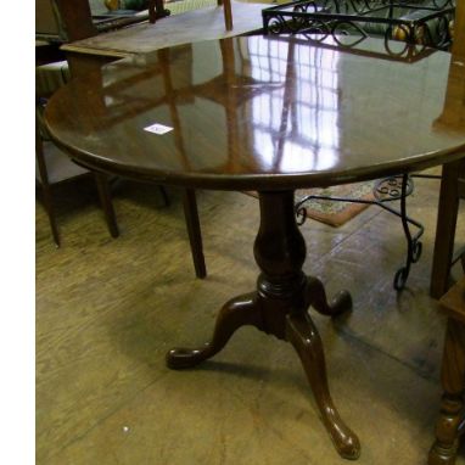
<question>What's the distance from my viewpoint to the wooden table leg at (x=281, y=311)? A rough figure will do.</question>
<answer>~1.7 m</answer>
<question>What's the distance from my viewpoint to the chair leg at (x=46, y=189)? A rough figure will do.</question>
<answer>~2.2 m</answer>
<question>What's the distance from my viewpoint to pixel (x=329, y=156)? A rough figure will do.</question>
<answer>~1.3 m</answer>
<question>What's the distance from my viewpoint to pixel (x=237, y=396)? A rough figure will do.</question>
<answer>~1.8 m</answer>
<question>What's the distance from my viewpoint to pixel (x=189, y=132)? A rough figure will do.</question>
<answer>~1.4 m</answer>
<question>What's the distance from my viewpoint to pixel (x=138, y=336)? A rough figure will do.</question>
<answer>~1.9 m</answer>
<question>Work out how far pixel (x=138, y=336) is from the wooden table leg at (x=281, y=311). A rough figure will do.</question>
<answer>~0.4 m</answer>
